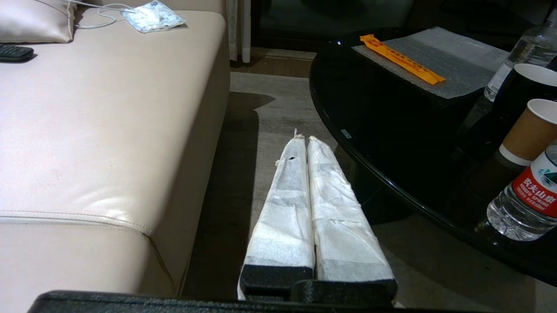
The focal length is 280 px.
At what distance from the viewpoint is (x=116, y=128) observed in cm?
48.2

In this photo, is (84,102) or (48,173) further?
(84,102)

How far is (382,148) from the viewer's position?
507mm

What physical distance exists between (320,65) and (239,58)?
1.10 metres

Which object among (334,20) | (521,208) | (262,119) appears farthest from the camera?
(334,20)

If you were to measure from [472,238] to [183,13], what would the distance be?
3.057ft

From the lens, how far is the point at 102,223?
1.191ft

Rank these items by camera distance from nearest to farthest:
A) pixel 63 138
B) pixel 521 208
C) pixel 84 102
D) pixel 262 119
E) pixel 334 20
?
pixel 521 208 < pixel 63 138 < pixel 84 102 < pixel 262 119 < pixel 334 20

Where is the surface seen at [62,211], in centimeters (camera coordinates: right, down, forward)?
(-28.3, 6.5, 36.7)

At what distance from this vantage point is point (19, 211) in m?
0.36

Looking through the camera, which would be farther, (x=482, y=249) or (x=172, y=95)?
(x=172, y=95)

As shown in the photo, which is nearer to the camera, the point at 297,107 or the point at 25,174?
the point at 25,174

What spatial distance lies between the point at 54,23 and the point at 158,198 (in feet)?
1.91

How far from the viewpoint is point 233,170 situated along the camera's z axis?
1.04 m

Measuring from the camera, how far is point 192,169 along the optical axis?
0.55 metres

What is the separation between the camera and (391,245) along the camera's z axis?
0.87 m

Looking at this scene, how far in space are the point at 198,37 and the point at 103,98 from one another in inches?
13.07

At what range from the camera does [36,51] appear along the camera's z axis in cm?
63.4

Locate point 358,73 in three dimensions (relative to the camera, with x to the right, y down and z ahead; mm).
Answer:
(203, -223, 711)

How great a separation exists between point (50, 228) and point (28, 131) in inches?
8.34

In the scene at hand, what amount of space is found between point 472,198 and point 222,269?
2.015 ft

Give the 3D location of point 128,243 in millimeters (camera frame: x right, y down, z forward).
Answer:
(-189, 103, 355)

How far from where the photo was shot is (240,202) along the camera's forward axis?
0.94 metres
